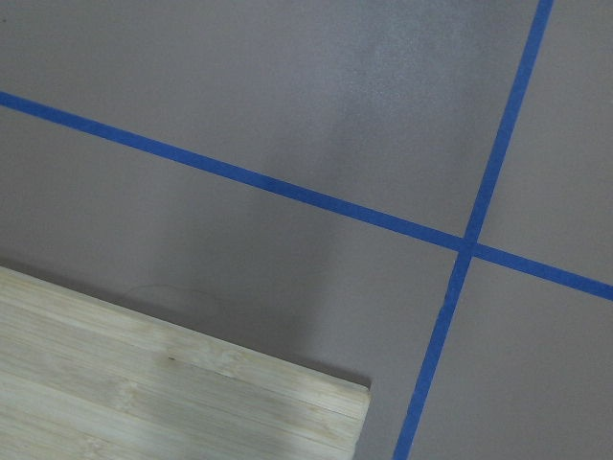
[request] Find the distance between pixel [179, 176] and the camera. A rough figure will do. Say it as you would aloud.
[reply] Thirteen inches.
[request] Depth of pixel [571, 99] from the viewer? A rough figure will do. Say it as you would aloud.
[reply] Twelve inches.
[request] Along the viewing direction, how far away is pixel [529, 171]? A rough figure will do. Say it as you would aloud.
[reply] Twelve inches.
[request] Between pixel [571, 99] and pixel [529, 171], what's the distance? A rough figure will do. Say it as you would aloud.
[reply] Two inches.
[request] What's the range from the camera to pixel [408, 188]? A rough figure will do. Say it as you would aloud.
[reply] Twelve inches.
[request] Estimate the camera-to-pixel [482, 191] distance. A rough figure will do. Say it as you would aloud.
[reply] Twelve inches.
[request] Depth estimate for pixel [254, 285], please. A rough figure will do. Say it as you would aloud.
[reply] Thirteen inches.
